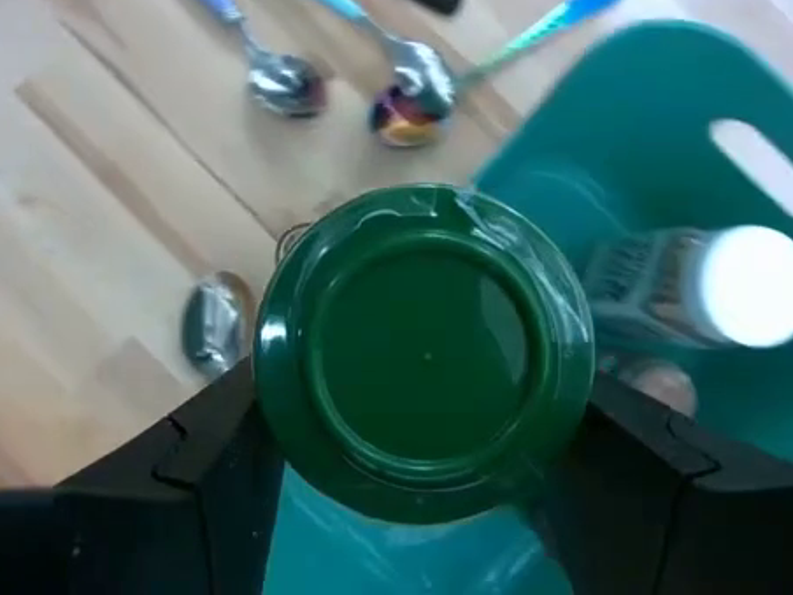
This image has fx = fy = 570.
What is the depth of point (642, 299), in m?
0.245
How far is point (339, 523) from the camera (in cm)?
29.3
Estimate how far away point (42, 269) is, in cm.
29.5
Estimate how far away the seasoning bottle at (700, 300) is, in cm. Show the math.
Real size ≈ 4.7 cm
Edge pixels: (699, 230), (702, 347)
Size in pixels = √((702 - 699)² + (347 - 230)²) = 117 px
Distance from the camera = focal length · real size / size in pixels = 570 · 4.7 / 117 = 22.9 cm
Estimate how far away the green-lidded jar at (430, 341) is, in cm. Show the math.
Real size ≈ 4.6 cm
Edge pixels: (348, 506), (499, 203)
Size in pixels = √((499 - 348)² + (506 - 203)²) = 339 px
Distance from the camera = focal length · real size / size in pixels = 570 · 4.6 / 339 = 7.7 cm
